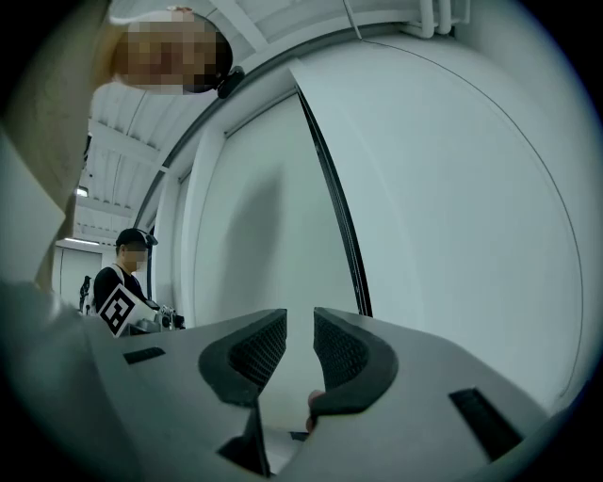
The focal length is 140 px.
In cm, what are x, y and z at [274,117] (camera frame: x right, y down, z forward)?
(-16.1, -82.8, 78.5)

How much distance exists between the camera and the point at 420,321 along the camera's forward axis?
0.674 feet

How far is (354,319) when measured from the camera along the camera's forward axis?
8.3cm

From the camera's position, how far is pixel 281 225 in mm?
508

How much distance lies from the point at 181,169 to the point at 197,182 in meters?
1.066

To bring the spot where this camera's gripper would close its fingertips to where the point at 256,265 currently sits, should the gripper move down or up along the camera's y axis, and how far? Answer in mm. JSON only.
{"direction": "down", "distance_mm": 46}

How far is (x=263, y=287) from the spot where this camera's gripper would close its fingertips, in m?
0.410

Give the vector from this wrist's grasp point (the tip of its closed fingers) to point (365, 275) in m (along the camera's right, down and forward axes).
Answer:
(0.149, 0.025, 0.175)

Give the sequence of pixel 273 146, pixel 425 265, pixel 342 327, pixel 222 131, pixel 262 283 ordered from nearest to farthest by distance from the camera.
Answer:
pixel 342 327 → pixel 425 265 → pixel 262 283 → pixel 273 146 → pixel 222 131

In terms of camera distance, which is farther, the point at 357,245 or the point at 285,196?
the point at 285,196

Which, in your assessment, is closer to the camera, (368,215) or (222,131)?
(368,215)

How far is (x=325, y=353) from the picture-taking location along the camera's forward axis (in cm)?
8.5

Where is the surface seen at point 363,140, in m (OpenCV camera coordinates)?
(0.178, -0.269, 0.324)

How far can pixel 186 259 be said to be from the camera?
617 mm

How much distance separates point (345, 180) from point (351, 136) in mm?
149

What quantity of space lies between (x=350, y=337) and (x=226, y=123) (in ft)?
5.140

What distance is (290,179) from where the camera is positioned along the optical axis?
1.802 ft

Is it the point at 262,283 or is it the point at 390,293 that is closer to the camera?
the point at 390,293

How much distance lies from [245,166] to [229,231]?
398 millimetres

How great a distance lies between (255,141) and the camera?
778mm

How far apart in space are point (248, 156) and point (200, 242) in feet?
1.916

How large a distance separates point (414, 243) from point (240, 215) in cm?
65.3

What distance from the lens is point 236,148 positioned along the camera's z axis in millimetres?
867

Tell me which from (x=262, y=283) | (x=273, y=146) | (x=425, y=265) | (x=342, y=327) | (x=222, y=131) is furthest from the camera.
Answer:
(x=222, y=131)

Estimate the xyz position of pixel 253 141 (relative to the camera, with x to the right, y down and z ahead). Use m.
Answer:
(-0.285, -0.625, 0.787)

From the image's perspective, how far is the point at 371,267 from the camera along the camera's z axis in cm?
27.3

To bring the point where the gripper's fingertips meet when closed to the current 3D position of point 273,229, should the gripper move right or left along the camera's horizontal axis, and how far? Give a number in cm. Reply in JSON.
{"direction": "left", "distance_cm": 8.4}
